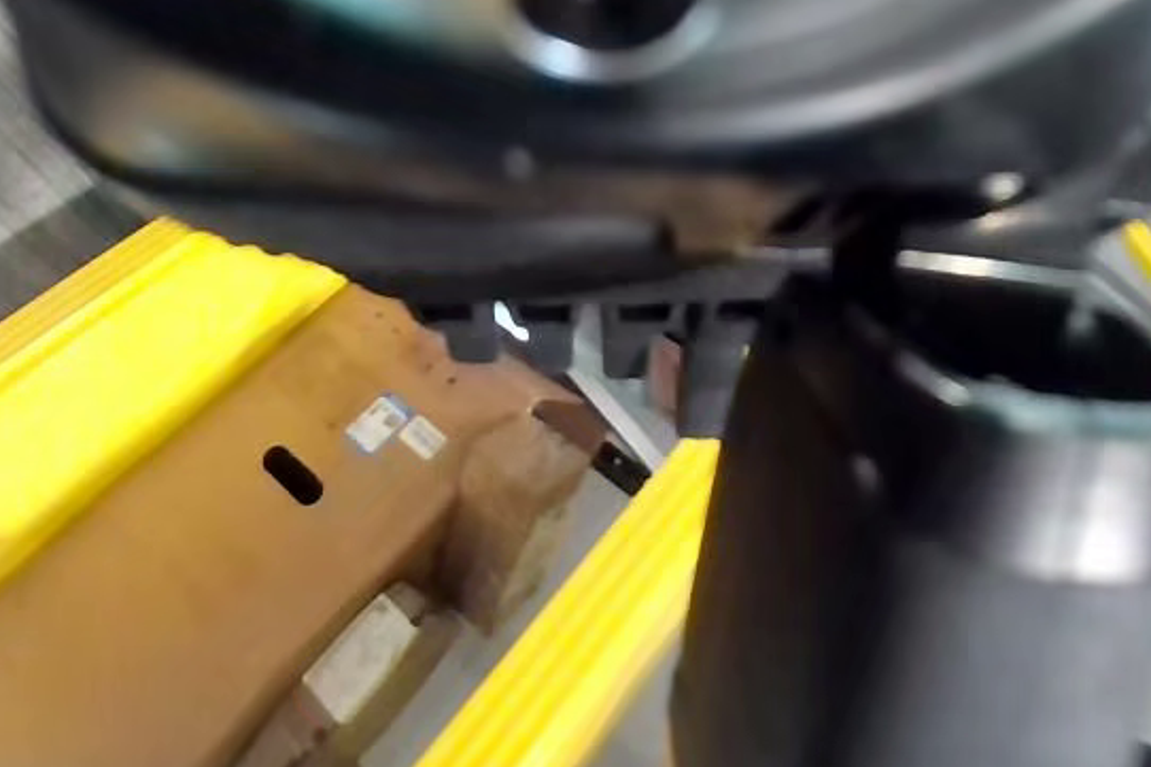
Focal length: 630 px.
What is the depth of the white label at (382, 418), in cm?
59.8
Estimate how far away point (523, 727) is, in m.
0.34
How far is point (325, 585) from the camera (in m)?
0.56
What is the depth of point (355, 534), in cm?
57.5
